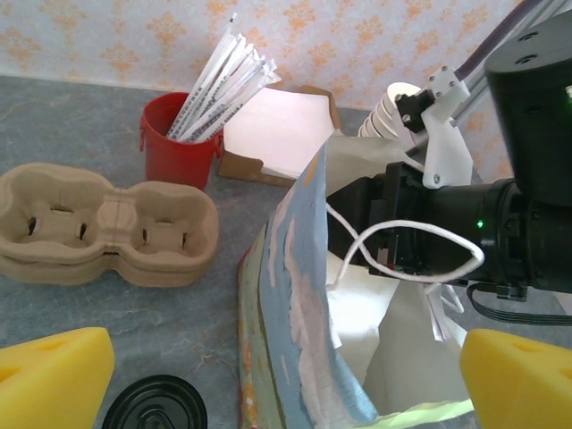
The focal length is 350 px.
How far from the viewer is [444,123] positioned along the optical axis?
223 mm

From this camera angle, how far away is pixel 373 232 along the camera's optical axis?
0.211 m

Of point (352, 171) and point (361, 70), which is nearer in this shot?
point (352, 171)

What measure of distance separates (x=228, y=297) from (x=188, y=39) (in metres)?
0.428

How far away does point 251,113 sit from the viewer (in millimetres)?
597

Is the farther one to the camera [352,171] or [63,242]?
[63,242]

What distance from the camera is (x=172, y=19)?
0.549 metres

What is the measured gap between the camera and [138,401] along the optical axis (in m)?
0.318

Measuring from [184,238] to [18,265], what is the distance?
0.536 ft

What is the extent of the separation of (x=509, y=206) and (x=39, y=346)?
0.197m

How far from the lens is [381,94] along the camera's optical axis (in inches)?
31.48

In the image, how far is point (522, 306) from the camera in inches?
24.16

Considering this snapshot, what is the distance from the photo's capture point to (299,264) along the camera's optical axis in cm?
21.4

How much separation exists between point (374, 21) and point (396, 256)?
594 millimetres

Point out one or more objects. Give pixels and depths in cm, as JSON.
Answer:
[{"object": "cardboard cup carrier", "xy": [108, 224], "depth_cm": 35.0}]

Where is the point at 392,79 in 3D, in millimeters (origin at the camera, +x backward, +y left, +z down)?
(-772, -245, -301)

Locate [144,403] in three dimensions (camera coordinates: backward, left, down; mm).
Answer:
(-321, 126, 173)

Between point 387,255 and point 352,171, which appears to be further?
point 352,171
